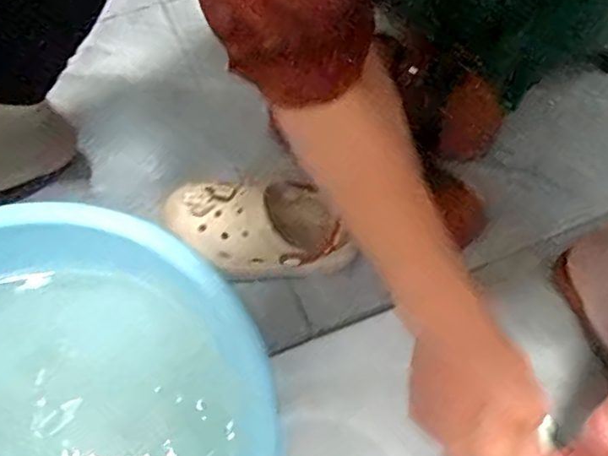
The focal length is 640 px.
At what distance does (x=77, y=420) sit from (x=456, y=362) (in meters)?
0.281

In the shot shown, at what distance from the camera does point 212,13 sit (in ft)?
1.088

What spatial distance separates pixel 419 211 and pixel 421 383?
0.356ft

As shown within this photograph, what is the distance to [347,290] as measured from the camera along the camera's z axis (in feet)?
1.861

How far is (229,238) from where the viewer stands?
53.8 centimetres

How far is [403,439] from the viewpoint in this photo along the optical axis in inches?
21.39

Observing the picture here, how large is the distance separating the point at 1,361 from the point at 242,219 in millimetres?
218

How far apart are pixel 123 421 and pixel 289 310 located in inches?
6.40

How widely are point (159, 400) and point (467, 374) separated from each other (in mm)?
232

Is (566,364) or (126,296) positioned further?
(566,364)

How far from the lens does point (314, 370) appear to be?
552 mm

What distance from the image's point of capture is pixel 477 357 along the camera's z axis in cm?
39.6

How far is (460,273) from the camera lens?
410mm

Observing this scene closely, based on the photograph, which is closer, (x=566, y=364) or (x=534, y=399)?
(x=534, y=399)

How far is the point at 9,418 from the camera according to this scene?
468 mm

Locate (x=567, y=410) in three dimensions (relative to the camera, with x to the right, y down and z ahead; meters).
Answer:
(0.221, 0.153, 0.543)

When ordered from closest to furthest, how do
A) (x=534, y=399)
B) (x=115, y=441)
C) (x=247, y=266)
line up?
(x=534, y=399)
(x=115, y=441)
(x=247, y=266)

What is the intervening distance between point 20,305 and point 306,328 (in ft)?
0.775

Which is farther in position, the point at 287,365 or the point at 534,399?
the point at 287,365

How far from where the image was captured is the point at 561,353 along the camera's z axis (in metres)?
0.563

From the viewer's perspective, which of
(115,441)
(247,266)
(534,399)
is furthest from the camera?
(247,266)

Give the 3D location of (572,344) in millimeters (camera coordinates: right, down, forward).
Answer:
(233, 102, 563)

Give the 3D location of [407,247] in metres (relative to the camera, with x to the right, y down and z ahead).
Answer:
(0.067, 0.012, 0.417)
